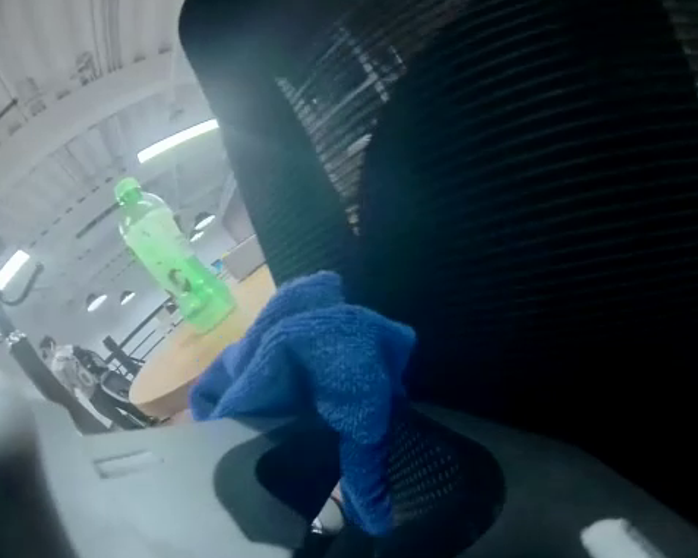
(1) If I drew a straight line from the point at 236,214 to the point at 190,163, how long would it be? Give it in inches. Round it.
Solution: It comes to 111in.
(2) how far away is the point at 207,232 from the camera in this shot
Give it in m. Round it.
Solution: About 6.34m from the camera.
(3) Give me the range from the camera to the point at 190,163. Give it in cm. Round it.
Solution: Roughly 332cm from the viewpoint.
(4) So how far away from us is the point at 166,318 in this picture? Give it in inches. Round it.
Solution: 102in from the camera.
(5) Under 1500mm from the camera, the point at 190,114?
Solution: No.
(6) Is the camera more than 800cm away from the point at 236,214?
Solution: No.
